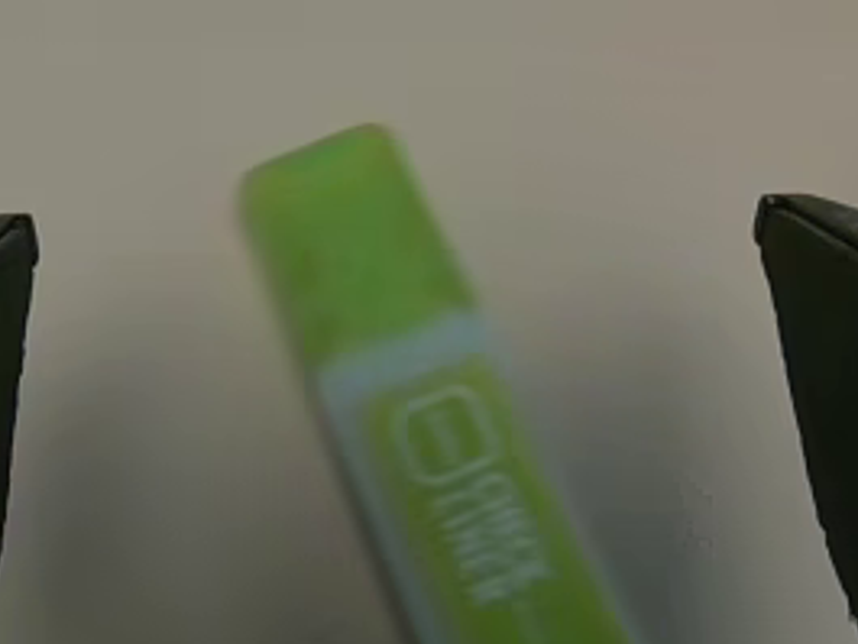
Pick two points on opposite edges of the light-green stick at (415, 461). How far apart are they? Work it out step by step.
True size ≈ 2.4 cm
Edge pixels: (347, 494), (517, 414)
Apparent size = √((517 - 347)² + (494 - 414)²) = 188 px
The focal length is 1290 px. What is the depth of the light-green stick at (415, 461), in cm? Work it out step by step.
Distance = focal length · true size / apparent size = 1290 · 2.4 / 188 = 16.5 cm
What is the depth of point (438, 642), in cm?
15.4
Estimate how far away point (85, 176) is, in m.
0.20
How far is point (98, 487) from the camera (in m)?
0.17
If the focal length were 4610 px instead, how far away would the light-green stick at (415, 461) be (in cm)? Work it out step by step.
Distance = focal length · true size / apparent size = 4610 · 2.4 / 188 = 58.9 cm
